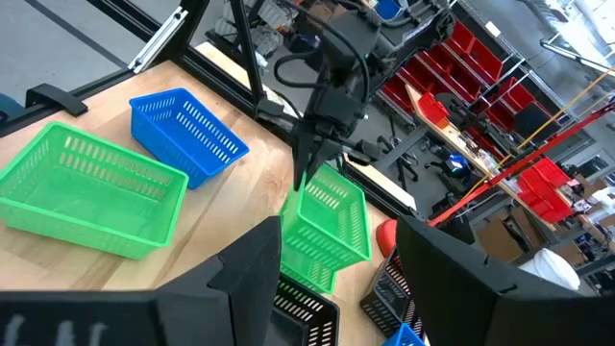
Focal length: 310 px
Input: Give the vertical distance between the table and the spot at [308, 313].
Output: It's 0.9in up.
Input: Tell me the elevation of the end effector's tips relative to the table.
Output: The drop is 11.3in.
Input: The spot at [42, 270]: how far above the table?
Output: It's 0.0in up.
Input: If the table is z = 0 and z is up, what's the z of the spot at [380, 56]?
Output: Its height is 11.3in.
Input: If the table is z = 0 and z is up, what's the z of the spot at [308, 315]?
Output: Its height is 0.8in.
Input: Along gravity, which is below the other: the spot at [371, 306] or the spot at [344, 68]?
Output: It's the spot at [371, 306].
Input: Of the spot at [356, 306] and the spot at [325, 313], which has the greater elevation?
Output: It's the spot at [325, 313].
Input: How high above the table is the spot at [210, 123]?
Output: Its height is 1.6in.
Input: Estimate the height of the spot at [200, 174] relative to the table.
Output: Its height is 1.7in.
